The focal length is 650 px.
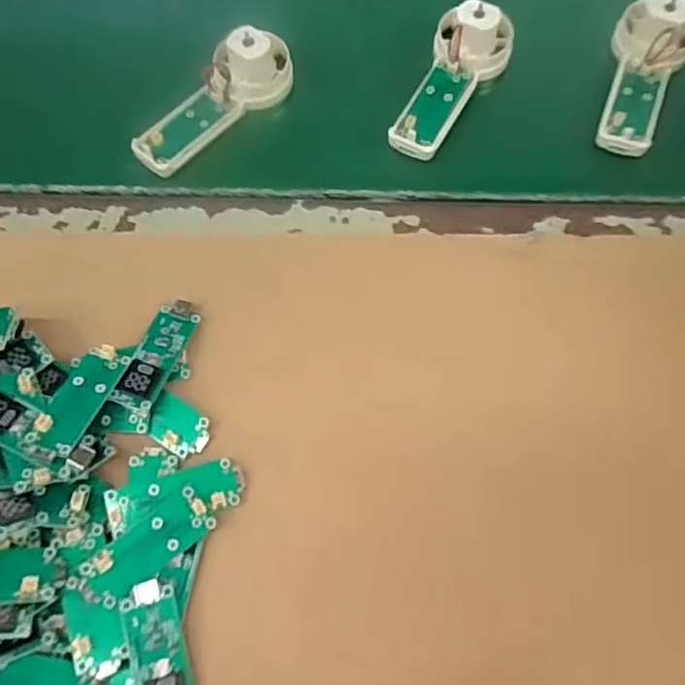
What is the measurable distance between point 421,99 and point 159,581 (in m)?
0.251

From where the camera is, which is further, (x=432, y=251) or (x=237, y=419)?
(x=432, y=251)

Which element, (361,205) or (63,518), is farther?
(361,205)

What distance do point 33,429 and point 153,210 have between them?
0.119m

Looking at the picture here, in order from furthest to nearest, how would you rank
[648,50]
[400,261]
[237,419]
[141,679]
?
1. [648,50]
2. [400,261]
3. [237,419]
4. [141,679]

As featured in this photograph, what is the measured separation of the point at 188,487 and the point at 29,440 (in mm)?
61

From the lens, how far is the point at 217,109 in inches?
12.84

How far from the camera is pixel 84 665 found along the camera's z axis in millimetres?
227

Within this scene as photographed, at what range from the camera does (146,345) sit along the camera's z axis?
0.271 meters

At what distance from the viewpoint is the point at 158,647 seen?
23.1 cm

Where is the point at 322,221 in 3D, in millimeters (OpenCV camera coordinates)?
(-9, -57, 306)

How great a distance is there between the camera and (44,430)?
9.61 inches

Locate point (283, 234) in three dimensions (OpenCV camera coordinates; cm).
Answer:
(-2.7, -5.1, 30.4)

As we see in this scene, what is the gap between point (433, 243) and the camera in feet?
0.982

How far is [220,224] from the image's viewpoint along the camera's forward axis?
1.004 ft

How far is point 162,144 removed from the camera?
32.1 cm

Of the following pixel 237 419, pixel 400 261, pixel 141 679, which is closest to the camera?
pixel 141 679

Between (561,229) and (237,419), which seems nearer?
(237,419)

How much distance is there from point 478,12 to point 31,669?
13.49 inches

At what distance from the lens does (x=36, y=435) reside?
24.3 centimetres

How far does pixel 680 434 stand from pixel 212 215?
0.230 metres

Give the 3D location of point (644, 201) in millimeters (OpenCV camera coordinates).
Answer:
(149, -70, 321)

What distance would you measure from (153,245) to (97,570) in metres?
0.144
